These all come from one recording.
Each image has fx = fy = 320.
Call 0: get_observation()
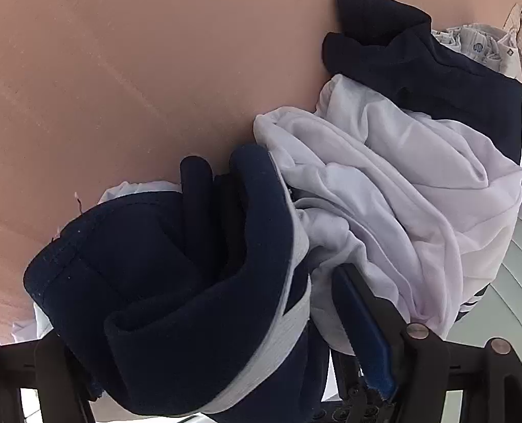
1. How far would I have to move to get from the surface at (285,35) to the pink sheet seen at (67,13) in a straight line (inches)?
The Euclidean distance from the surface at (285,35) to the pink sheet seen at (67,13) measures 3.6 in.
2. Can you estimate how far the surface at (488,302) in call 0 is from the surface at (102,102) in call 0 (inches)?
Between the surface at (102,102) in call 0 and the surface at (488,302) in call 0, the distance is 28.5 in.
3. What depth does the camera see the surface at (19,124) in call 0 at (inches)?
Relative to the camera, the surface at (19,124) in call 0 sits at a depth of 3.4 in.
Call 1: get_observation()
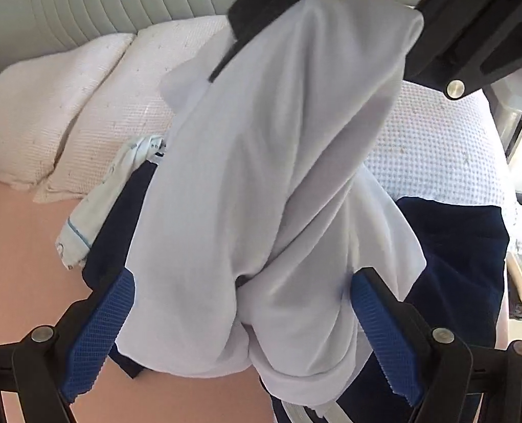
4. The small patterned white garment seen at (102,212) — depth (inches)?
Looking through the camera, the small patterned white garment seen at (102,212) is about 12.3 in away.
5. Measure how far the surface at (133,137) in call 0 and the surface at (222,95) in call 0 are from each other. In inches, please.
The real-world distance between the surface at (133,137) in call 0 and the surface at (222,95) in call 0 is approximately 1.7 in.
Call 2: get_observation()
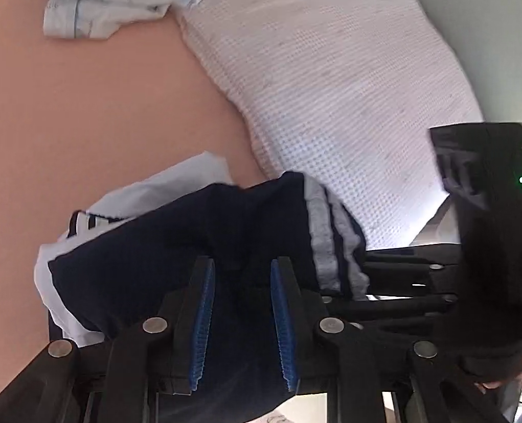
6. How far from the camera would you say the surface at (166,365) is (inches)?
The camera's distance to the surface at (166,365) comes out to 2.7 in.
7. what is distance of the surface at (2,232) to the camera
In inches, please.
Seen from the camera, the surface at (2,232) lies at a depth of 9.0 in.
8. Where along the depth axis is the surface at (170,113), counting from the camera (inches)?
The surface at (170,113) lies at roughly 11.8 in from the camera.
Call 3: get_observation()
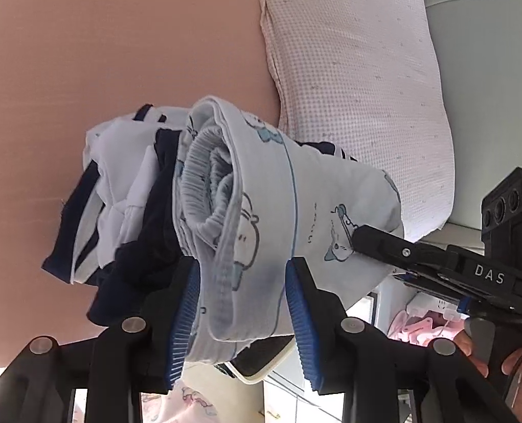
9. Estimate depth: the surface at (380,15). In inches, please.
Measured from the camera, the surface at (380,15) is 17.1 in away.
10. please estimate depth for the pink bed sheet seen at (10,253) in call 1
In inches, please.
From the look of it, the pink bed sheet seen at (10,253) in call 1 is 16.0 in from the camera.
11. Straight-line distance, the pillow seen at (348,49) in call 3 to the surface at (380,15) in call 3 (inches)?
The pillow seen at (348,49) in call 3 and the surface at (380,15) in call 3 sit about 5.5 in from each other.
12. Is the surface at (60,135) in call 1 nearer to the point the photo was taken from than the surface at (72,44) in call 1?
yes
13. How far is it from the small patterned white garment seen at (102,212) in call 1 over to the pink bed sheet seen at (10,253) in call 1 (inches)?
The distance separating the small patterned white garment seen at (102,212) in call 1 and the pink bed sheet seen at (10,253) in call 1 is roughly 10.7 in.
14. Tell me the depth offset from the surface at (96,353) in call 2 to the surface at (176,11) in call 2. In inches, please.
With the surface at (96,353) in call 2 set to zero depth, the surface at (176,11) in call 2 sits at 8.6 in.
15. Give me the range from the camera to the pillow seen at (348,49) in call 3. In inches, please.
Along the camera's viewing axis, the pillow seen at (348,49) in call 3 is 15.4 in out.
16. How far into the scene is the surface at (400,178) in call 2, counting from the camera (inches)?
The surface at (400,178) in call 2 sits 13.3 in from the camera.
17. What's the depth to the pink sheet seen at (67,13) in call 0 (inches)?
The pink sheet seen at (67,13) in call 0 sits 2.9 in from the camera.
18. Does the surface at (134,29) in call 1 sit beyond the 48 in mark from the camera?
no
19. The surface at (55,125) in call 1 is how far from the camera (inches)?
From where the picture was taken, the surface at (55,125) in call 1 is about 20.3 in away.
